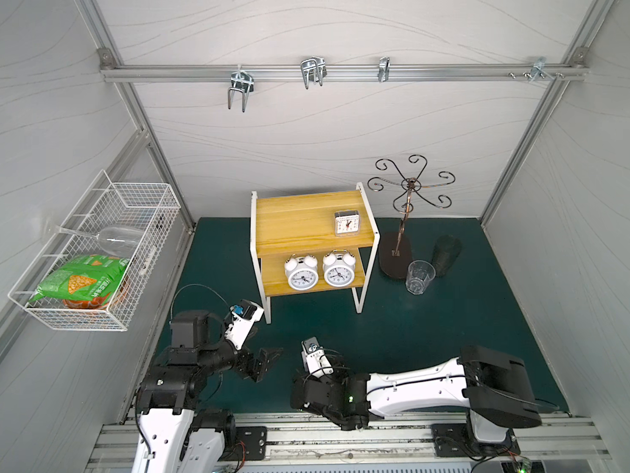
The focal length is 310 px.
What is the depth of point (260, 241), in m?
0.735
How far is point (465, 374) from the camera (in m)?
0.458
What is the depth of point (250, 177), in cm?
113.3
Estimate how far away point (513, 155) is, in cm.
105.2
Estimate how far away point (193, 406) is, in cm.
49.5
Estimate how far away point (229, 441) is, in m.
0.667
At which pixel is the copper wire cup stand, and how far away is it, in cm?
(395, 247), 109.2 cm
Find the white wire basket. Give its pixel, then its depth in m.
(93, 268), 0.588 m
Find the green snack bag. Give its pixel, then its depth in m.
(81, 282), 0.548 m
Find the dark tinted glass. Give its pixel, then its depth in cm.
(446, 249), 98.5 cm
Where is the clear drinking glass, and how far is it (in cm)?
(419, 273), 103.7 cm
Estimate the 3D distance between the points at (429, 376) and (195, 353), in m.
0.390
